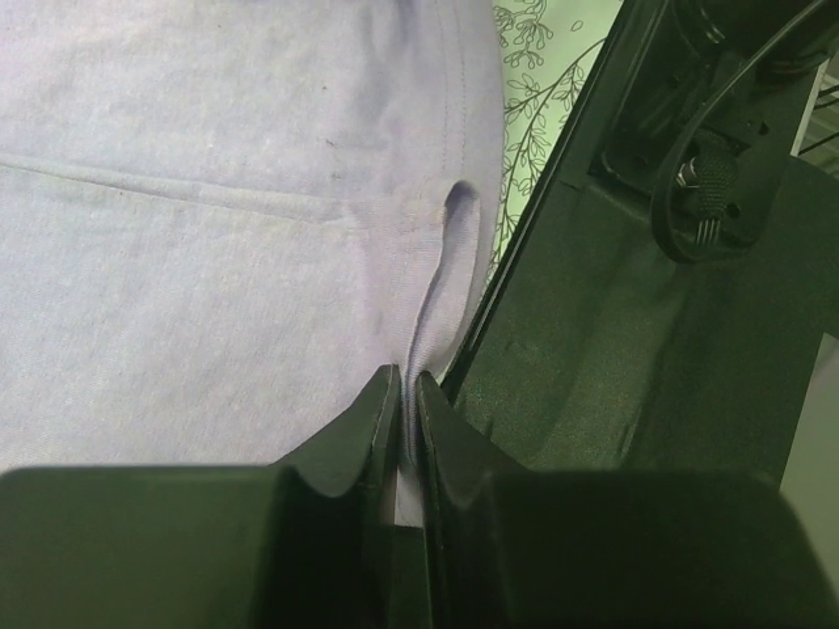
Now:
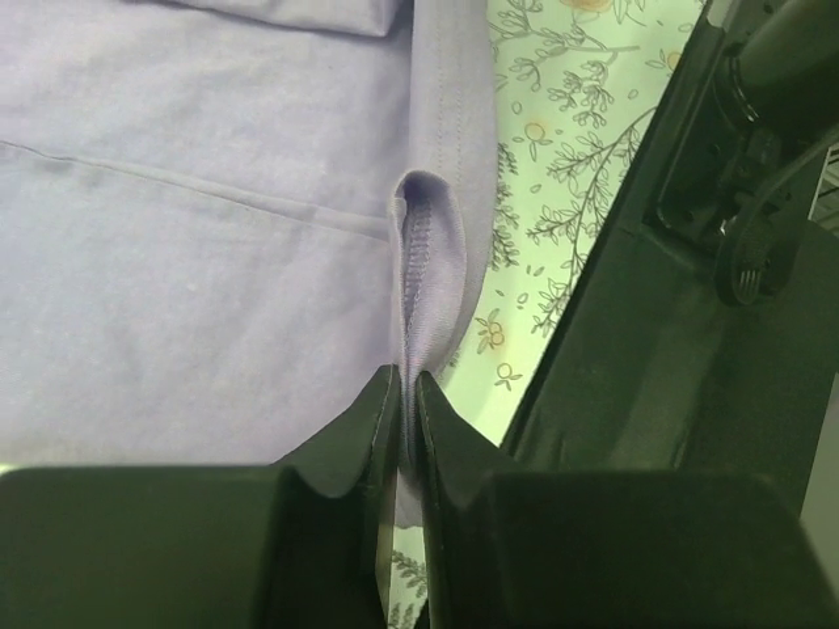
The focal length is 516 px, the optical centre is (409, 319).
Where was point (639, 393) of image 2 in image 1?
[581, 370]
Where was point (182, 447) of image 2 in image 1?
[58, 455]
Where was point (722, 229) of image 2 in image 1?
[680, 175]
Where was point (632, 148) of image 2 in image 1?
[575, 89]
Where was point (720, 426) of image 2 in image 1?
[680, 403]
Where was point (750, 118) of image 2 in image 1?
[715, 41]
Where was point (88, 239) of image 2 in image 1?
out of view
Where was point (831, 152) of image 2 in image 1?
[820, 73]
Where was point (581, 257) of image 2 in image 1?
[512, 218]
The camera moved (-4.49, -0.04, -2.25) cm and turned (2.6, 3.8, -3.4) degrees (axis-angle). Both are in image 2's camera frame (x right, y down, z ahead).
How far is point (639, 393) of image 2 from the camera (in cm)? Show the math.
Match in image 1: (581, 370)
Lens distortion: small
Corrected for the turn = (581, 370) rotated by (-2.6, -3.8, 3.4) degrees = (541, 402)
Parallax in x = 541 − 639 = -98 px
Pixels from centre = 541 − 409 = 132 px
Depth = (focal length × move right − pixels from centre × move ahead) / parallax = (516 × (-4.49) − 132 × (-2.25)) / (-98) = (-2316.84 − (-297)) / (-98) = -2019.84 / (-98) = 20.6 cm
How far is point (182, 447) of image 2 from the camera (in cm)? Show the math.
Match in image 1: (58, 455)
Lens distortion: small
Corrected for the turn = (58, 455) rotated by (-2.6, -3.8, 3.4) degrees = (-8, 464)
Parallax in x = -8 − 182 = -190 px
Pixels from centre = -8 − 409 = -417 px
Depth = (focal length × move right − pixels from centre × move ahead) / parallax = (516 × (-4.49) − (-417) × (-2.25)) / (-190) = (-2316.84 − 938.25) / (-190) = -3255.09 / (-190) = 17.1 cm
